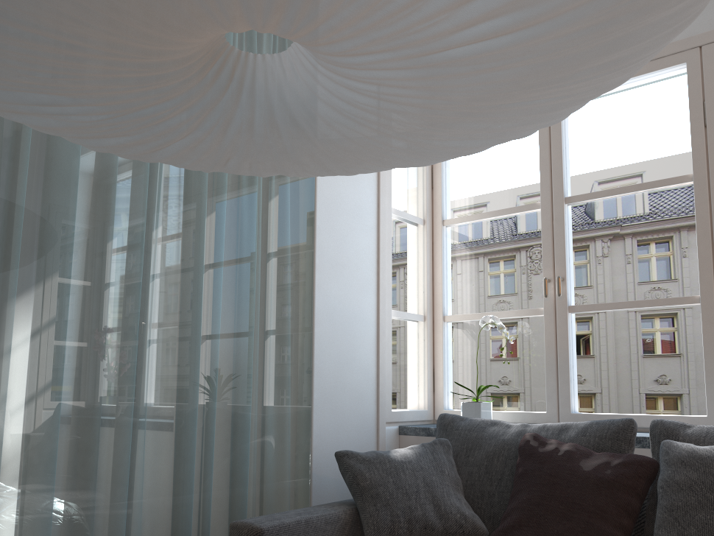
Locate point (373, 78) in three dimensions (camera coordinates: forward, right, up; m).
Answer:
(1.03, 0.03, 0.29)

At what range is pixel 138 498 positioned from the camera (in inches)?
80.9

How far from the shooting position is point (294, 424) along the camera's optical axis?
2.64 meters

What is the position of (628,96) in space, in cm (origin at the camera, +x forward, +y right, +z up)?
(2743, 1125, 707)

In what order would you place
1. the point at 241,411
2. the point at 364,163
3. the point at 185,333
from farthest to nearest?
the point at 241,411
the point at 185,333
the point at 364,163

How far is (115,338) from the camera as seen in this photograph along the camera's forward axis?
207cm

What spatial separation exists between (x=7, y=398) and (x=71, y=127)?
0.95m

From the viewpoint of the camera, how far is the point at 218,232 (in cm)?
245

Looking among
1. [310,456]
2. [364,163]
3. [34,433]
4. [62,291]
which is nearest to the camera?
[364,163]

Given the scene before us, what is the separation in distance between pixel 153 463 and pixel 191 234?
802 mm

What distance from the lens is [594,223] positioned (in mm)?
59618

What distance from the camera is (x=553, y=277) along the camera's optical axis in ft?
10.3

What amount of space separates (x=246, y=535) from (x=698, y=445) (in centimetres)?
149

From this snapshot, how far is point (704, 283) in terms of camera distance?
271 cm

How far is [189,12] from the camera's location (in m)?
0.86

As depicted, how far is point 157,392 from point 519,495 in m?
1.29

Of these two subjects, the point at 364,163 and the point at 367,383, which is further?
the point at 367,383

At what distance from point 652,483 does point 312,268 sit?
5.09 feet

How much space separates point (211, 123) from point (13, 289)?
101cm

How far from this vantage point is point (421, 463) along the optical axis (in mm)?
2425

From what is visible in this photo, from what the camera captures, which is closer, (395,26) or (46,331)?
(395,26)

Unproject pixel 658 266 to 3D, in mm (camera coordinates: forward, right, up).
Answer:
(55704, 25841, 144)

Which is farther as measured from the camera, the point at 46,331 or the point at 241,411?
the point at 241,411
